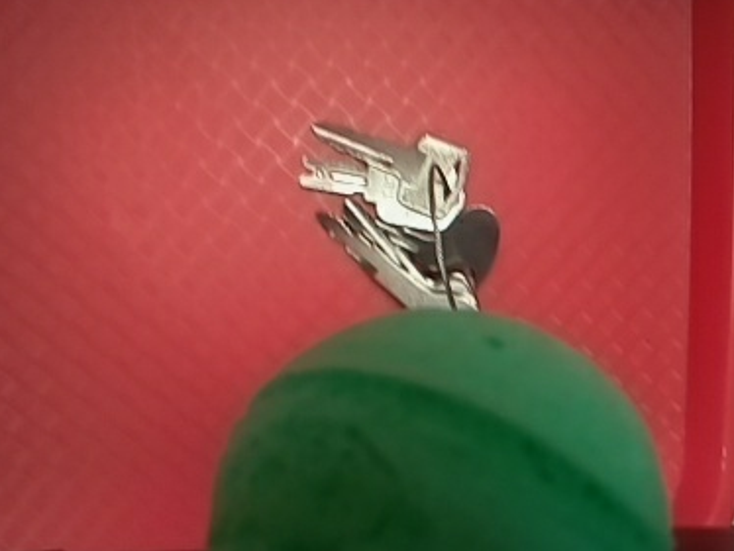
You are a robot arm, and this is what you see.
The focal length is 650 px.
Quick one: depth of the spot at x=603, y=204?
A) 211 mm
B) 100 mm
A
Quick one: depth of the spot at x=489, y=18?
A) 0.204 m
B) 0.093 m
A
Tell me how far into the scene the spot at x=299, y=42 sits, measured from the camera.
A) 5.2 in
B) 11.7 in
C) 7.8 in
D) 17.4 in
C
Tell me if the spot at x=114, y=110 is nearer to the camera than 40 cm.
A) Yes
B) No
A
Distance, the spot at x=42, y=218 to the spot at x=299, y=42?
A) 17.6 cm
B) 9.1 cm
B
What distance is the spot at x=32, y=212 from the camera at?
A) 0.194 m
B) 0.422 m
A
